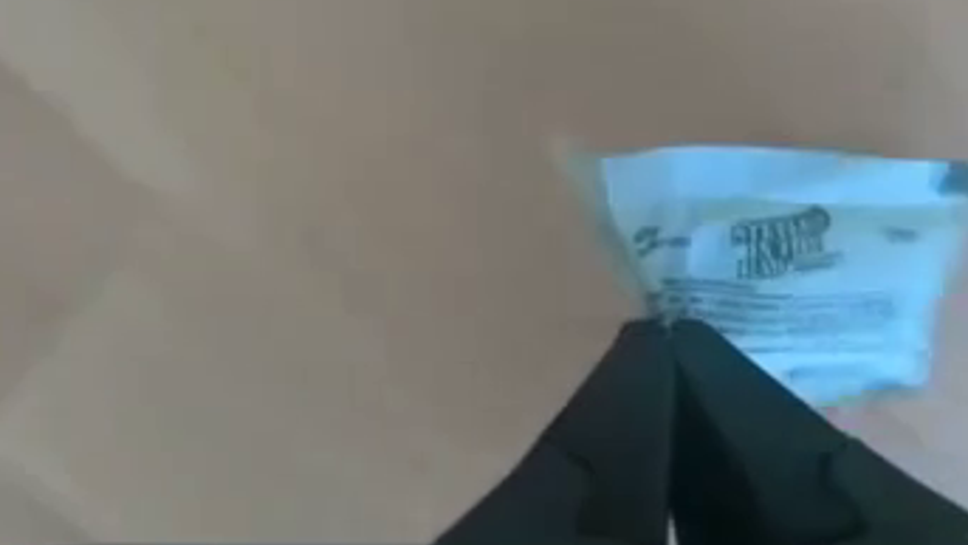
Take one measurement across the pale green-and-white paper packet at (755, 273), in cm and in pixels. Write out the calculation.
Physical span ~ 4.2 cm
Edge pixels: (635, 265), (948, 286)
Span in the image = sqrt((948 - 635)**2 + (286 - 265)**2) = 314 px
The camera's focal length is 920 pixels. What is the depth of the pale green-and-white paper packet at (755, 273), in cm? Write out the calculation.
Depth = focal length * physical span / span in the image = 920 * 4.2 / 314 = 12.3 cm
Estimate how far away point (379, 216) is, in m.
0.122
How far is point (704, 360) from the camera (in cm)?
9.4
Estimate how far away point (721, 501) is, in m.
0.075
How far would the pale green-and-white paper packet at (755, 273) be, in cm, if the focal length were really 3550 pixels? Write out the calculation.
Depth = focal length * physical span / span in the image = 3550 * 4.2 / 314 = 47.5 cm
